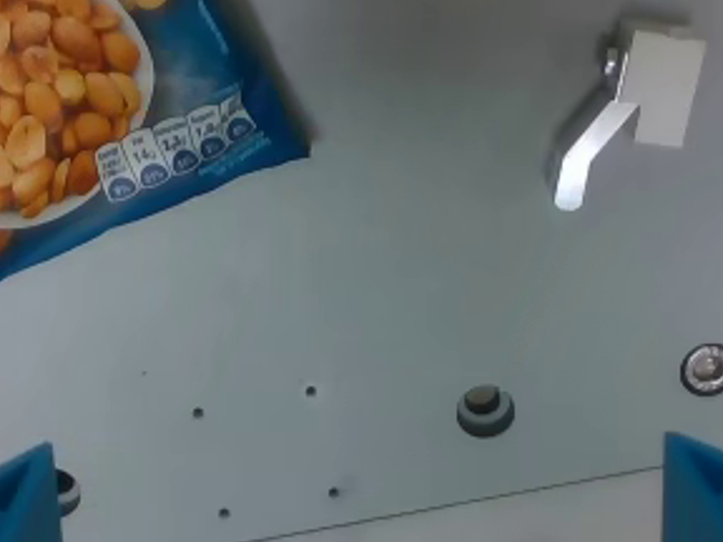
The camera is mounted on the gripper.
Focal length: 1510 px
Give me the depth of the metal lever near (x=628, y=104). [centimeters] Answer: 42.1 centimetres.
camera to the surface at (x=420, y=417) distance pls
[centimeters] Answer: 47.1 centimetres.
What's the camera's distance to the surface at (x=297, y=269), in centimeters? Answer: 45.3 centimetres.
Estimate the distance from the camera to the surface at (x=636, y=367). [centimeters] Answer: 46.8 centimetres.
